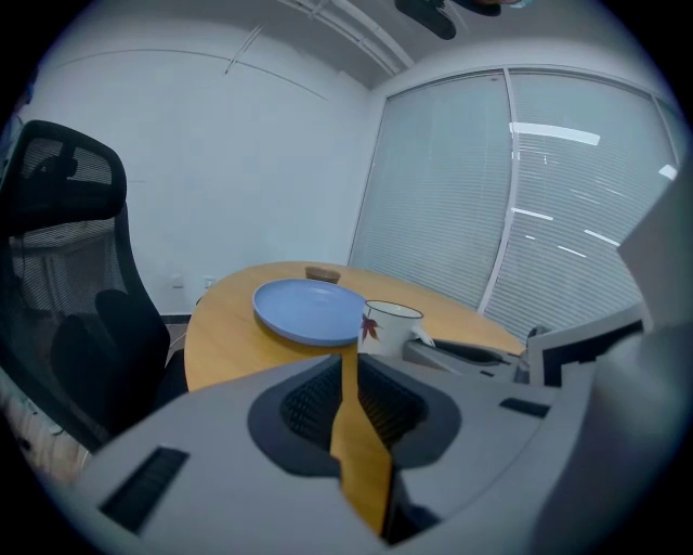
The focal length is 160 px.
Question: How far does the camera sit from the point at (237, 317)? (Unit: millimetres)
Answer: The depth is 237 mm.

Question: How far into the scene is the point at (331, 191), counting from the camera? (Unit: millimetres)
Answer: Around 1222 mm.

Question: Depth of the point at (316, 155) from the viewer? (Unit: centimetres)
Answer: I'd estimate 107.6 cm.

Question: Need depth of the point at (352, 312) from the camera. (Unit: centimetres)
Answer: About 33.7 cm from the camera.

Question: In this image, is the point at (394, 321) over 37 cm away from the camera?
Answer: nope

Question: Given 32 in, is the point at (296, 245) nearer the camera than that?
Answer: nope

